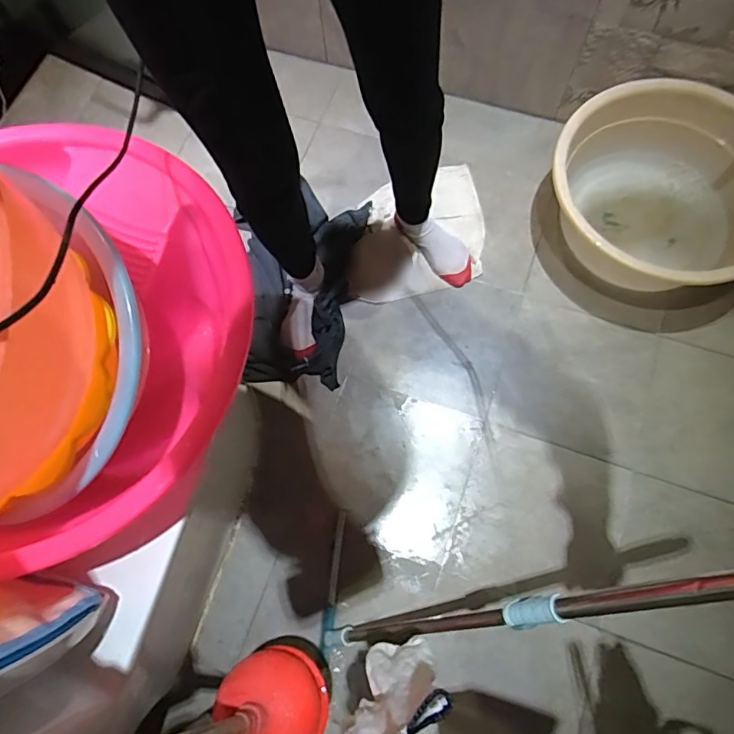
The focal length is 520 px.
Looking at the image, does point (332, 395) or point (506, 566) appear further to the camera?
point (332, 395)

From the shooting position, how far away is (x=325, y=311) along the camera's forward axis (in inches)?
41.87

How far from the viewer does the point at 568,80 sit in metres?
1.132

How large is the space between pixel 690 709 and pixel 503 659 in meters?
0.317

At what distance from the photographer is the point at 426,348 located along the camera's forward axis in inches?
42.84

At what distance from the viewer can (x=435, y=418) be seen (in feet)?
3.444

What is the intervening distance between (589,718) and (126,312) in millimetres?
971

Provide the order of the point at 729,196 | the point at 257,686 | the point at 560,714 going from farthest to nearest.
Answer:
the point at 729,196
the point at 560,714
the point at 257,686

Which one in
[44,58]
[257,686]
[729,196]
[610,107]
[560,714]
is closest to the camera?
[257,686]

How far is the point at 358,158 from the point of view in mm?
1282

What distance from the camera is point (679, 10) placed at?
939 mm

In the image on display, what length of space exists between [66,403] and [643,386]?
39.35 inches

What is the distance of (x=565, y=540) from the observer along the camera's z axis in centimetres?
95.9

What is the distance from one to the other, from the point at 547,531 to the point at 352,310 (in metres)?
0.588

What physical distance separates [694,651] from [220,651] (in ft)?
2.697

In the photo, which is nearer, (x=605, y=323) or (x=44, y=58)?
(x=605, y=323)

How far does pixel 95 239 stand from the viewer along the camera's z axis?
0.487 m

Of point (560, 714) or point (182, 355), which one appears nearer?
point (182, 355)

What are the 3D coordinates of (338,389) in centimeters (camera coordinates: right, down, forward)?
(-5.8, 4.8, 107.7)

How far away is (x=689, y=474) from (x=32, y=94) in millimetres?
1788

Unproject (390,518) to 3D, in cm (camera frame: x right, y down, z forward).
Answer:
(4.6, 29.4, 99.4)

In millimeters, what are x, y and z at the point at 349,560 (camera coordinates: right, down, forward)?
(-32, 367, 974)

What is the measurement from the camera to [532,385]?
105.4 centimetres
